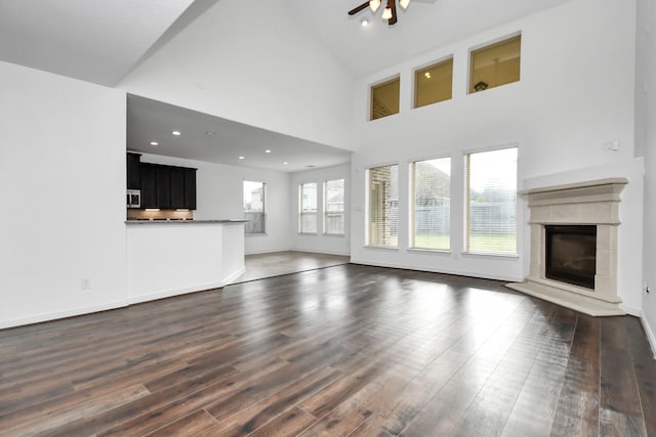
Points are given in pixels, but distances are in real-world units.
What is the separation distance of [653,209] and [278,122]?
16.7 feet

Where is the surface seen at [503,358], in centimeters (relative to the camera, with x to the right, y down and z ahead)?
(136, 109, 237)

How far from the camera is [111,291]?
3.74 metres

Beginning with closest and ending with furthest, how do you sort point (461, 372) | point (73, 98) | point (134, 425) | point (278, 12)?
point (134, 425) < point (461, 372) < point (73, 98) < point (278, 12)

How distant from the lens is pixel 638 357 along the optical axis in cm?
242

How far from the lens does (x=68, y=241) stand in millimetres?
3428

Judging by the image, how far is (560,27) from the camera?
4738mm

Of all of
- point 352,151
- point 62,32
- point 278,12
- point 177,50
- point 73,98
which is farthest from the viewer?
point 352,151

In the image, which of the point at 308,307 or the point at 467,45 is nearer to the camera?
the point at 308,307

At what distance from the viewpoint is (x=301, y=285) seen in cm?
504

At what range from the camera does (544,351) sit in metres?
2.50

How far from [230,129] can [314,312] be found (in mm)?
3581

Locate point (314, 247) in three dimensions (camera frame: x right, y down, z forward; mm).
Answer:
(-454, 941, 10023)

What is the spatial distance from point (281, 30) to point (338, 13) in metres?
1.19

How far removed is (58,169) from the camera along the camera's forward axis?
11.1ft

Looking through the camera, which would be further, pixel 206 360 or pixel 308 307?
pixel 308 307

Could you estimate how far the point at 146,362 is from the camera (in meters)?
2.33

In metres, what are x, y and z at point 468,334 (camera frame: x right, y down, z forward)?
(1.32, 1.08, 2.86)

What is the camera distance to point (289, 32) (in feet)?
18.9

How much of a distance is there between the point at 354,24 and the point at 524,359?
622cm

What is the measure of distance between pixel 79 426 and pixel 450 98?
6705mm

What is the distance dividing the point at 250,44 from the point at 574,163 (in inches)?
213

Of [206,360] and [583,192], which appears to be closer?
[206,360]
